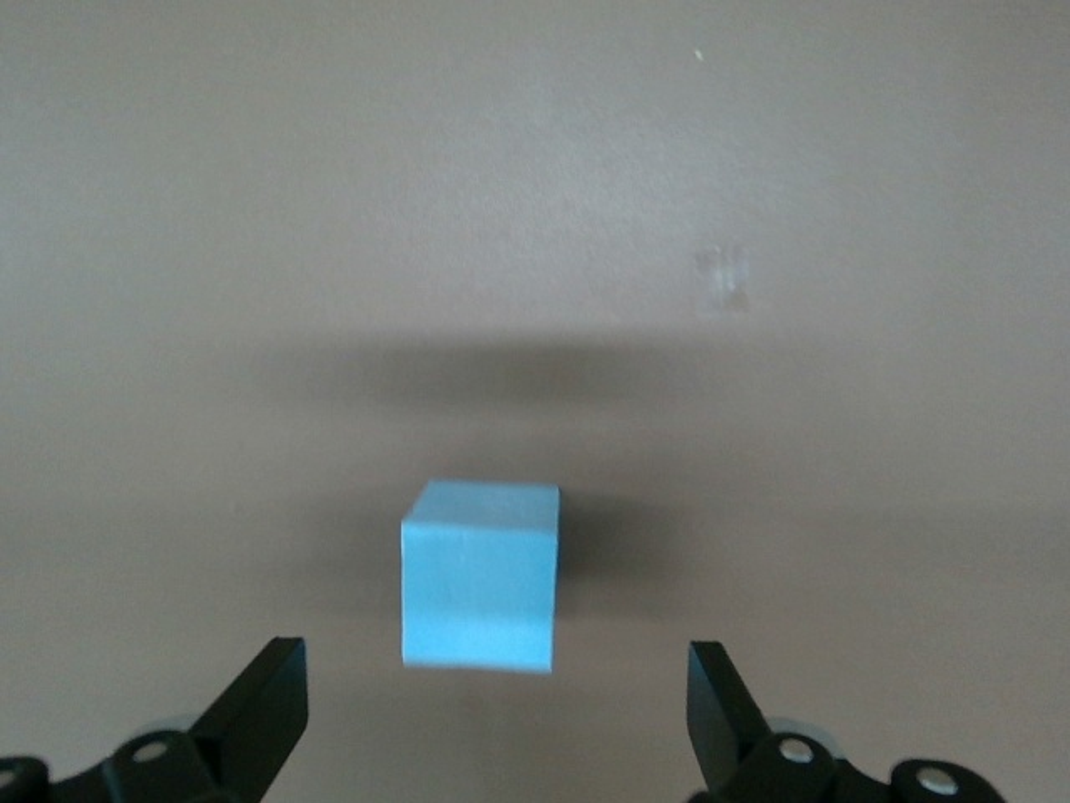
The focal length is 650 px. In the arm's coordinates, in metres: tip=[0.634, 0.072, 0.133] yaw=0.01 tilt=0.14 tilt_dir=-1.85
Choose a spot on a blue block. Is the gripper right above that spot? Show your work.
Blue block: pixel (477, 539)
Where the gripper would land: (519, 536)
Gap right in the image ≈ -0.015 m
Gap up in the image ≈ -0.001 m
Image right, in the arm's axes = (cos(yaw), sin(yaw)) = (cos(0.01), sin(0.01)) = (1.000, 0.010)
Image up, in the arm's axes = (-sin(yaw), cos(yaw)) = (-0.010, 1.000)
Move = gap right * image right + gap up * image up = -0.015 * (1.000, 0.010) + (-0.001) * (-0.010, 1.000) = (-0.015, -0.001) m
Target = tip + move = (0.634, 0.072) + (-0.015, -0.001) = (0.619, 0.071) m
Length of the move = sqrt((-0.015)^2 + (-0.001)^2) = 0.015 m
Lined up (within 0.02 m)? 0.015 < 0.02, so yes
